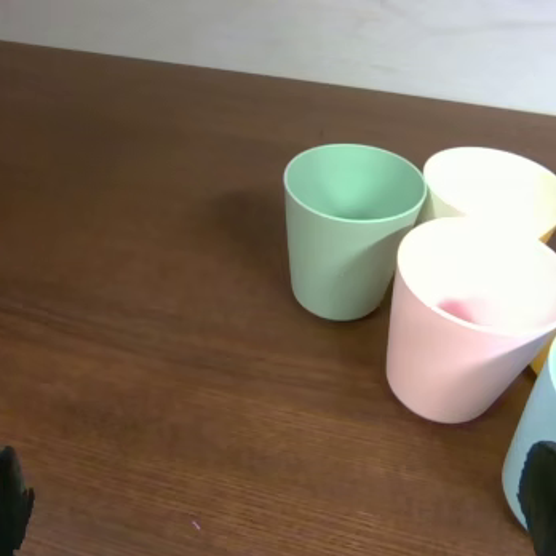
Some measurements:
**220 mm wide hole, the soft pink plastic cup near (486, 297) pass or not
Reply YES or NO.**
YES

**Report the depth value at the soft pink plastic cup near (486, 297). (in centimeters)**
It's 27.1 cm away.

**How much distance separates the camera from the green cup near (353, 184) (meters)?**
Around 0.311 m.

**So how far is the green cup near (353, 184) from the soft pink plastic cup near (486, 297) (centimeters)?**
The distance is about 10.1 cm.

